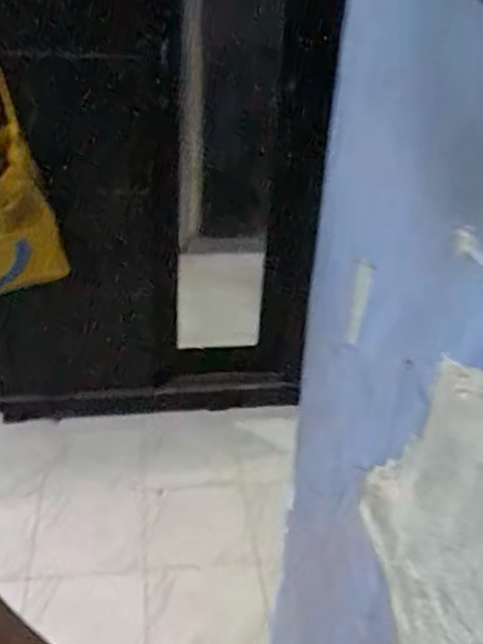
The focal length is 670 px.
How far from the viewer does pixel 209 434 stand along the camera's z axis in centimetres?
208.6

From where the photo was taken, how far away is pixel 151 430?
2.092m

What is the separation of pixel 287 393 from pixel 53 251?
0.839 meters

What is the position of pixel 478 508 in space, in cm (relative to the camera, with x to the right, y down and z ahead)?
(12.7, 10.0, 35.6)

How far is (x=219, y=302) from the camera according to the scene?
2176 mm

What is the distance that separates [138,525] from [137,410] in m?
0.498

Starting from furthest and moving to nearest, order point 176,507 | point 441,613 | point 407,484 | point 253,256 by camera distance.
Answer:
point 253,256 → point 176,507 → point 407,484 → point 441,613

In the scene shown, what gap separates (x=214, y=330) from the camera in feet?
7.224

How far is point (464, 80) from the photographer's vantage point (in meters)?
0.396

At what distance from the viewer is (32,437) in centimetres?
203.8

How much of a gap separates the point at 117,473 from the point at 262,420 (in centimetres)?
48.0

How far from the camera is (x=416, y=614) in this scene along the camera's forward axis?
438mm

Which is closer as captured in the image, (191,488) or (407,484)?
(407,484)

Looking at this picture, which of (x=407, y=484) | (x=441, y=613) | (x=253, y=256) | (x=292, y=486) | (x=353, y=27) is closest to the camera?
(x=441, y=613)

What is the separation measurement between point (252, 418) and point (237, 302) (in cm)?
37.7

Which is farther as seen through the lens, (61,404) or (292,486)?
(61,404)

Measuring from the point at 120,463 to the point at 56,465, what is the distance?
0.185 m

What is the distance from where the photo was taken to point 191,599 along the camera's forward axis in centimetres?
167.2

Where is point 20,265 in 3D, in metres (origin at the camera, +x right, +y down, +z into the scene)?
(-0.584, -0.148, 1.787)

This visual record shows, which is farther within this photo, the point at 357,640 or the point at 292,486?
the point at 292,486

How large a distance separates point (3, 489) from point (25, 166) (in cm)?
87.4

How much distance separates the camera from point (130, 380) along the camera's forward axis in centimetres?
223.8

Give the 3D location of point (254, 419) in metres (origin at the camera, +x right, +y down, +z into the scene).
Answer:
(0.043, 0.311, 2.119)
